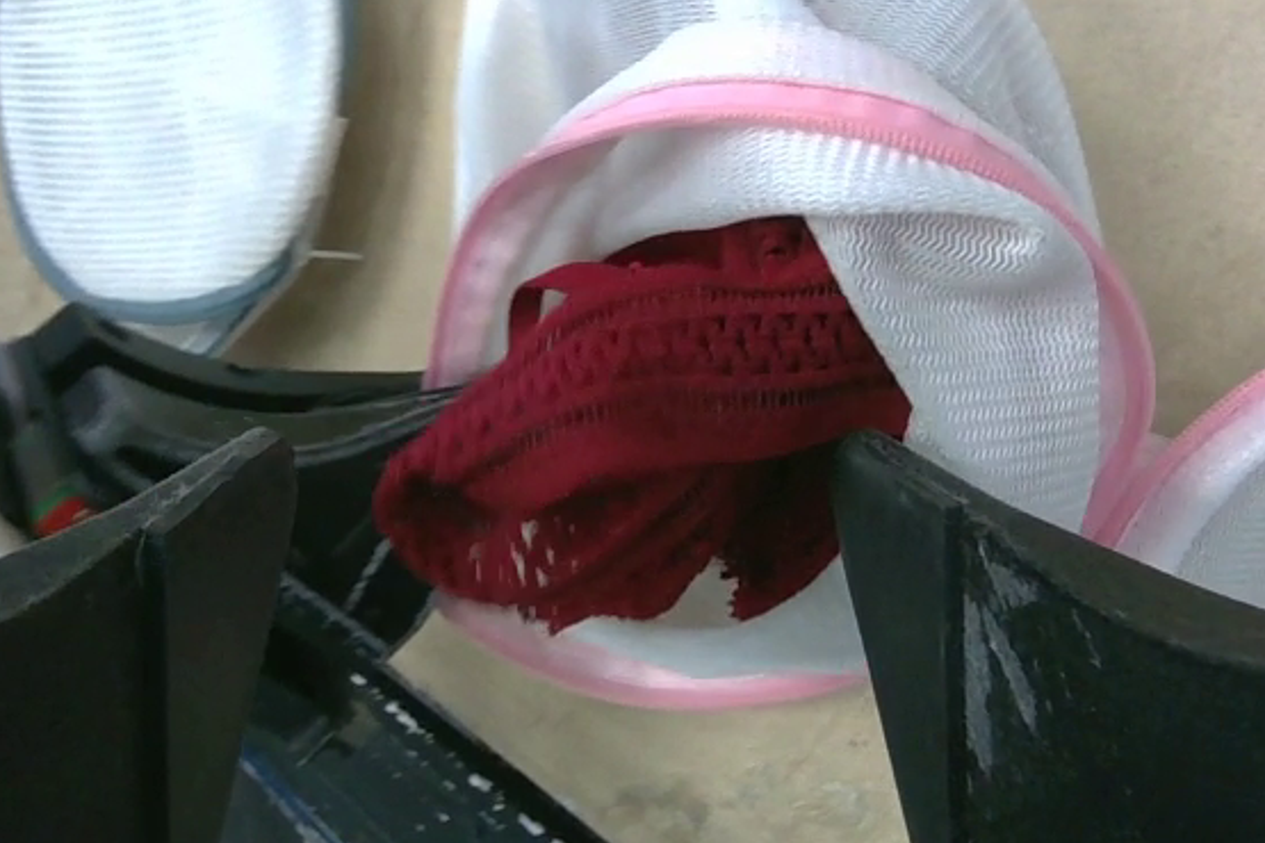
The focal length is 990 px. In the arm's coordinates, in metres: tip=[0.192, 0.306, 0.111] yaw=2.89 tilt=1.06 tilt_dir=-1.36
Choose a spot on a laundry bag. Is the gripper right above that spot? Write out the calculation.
Laundry bag: at (751, 46)
Spot straight below the gripper: (836, 415)
Gap right in the image ≈ 0.028 m (as if seen from straight overhead; perspective puts the point's pixel left of the landing spot)
Gap up in the image ≈ 0.058 m
Image right, in the arm's axes = (cos(yaw), sin(yaw)) = (cos(2.89), sin(2.89)) = (-0.969, 0.249)
Image up, in the arm's axes = (-sin(yaw), cos(yaw)) = (-0.249, -0.969)
Move = gap right × image right + gap up × image up = 0.028 × (-0.969, 0.249) + 0.058 × (-0.249, -0.969) = (-0.042, -0.049) m
Goal = tip + move = (0.192, 0.306) + (-0.042, -0.049) = (0.150, 0.257) m
Length of the move = √((-0.042)² + (-0.049)²) = 0.065 m
Lined up (within 0.02 m)? 0.065 ≥ 0.02, so no
